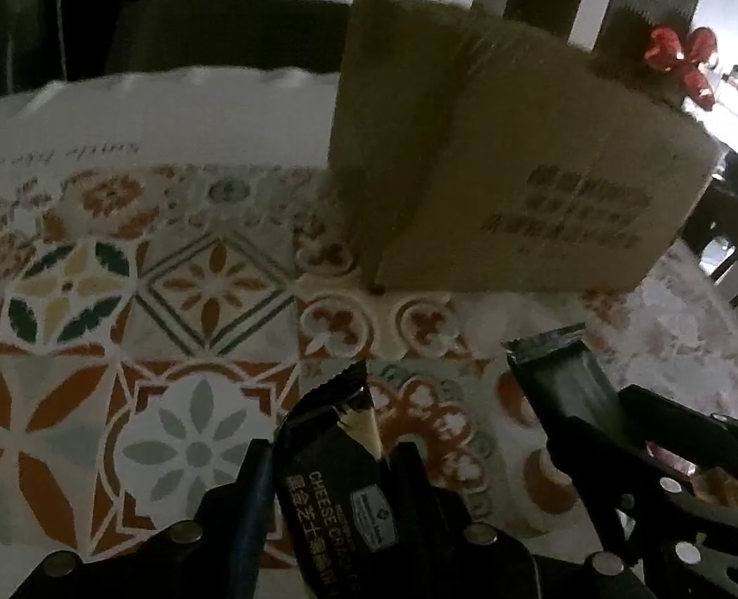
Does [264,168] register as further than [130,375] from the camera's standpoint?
Yes

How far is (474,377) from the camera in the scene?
0.703 ft

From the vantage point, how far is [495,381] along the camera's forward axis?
21.5 centimetres

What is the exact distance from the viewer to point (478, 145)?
0.18 metres

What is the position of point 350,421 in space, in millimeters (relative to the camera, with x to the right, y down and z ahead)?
(-5, 34, 119)

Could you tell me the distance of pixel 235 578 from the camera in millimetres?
65

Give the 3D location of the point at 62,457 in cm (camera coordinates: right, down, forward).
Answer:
(-12.8, 6.4, 13.8)

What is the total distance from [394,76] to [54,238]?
0.23m

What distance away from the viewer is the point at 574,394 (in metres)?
0.14

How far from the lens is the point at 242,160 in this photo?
325 millimetres

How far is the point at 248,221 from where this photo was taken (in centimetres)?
26.9

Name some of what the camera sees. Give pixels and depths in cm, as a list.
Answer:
- black cheese cracker packet (352, 520): 10.2 cm
- patterned tablecloth (71, 303): 19.5 cm

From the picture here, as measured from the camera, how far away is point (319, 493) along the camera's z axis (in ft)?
0.35

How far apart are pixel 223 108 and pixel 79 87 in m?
0.25

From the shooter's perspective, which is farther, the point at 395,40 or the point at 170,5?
the point at 170,5

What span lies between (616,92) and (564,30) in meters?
2.78

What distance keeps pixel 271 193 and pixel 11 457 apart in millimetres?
236
